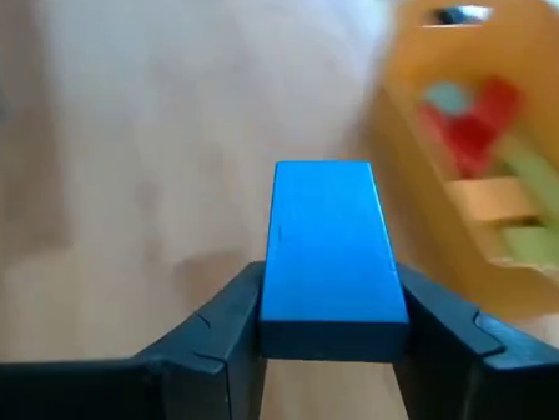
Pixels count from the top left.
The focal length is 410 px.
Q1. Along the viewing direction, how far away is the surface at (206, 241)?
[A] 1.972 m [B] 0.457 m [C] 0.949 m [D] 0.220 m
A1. [D] 0.220 m

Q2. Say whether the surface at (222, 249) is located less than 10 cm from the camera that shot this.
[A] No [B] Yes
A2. [A] No

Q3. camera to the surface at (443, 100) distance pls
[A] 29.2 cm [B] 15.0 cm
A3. [A] 29.2 cm

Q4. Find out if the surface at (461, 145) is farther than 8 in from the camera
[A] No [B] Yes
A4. [B] Yes

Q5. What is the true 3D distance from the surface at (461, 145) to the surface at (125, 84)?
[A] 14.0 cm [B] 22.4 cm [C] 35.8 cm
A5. [B] 22.4 cm

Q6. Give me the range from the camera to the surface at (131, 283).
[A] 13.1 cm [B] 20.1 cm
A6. [B] 20.1 cm

